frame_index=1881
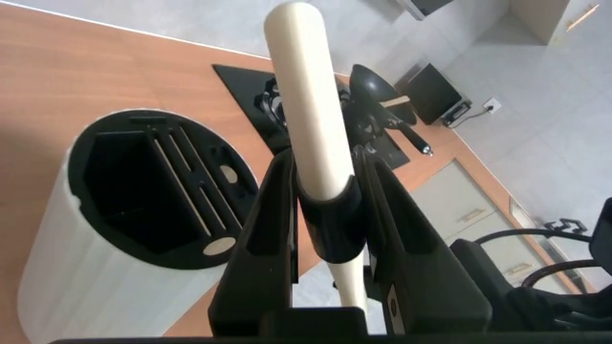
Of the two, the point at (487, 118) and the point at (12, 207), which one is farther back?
The point at (487, 118).

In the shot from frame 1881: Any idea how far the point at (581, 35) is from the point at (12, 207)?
2.05 m.

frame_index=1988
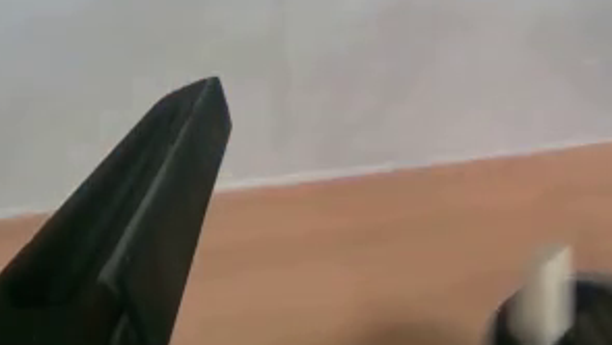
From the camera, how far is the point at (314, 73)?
0.83 m.

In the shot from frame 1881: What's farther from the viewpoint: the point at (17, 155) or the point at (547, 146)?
The point at (547, 146).

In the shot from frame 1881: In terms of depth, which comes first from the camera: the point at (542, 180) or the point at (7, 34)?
The point at (7, 34).

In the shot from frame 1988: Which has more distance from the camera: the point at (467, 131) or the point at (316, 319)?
The point at (467, 131).

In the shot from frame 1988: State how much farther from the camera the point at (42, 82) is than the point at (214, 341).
0.13 m.

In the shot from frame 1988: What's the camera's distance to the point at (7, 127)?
0.80 m.

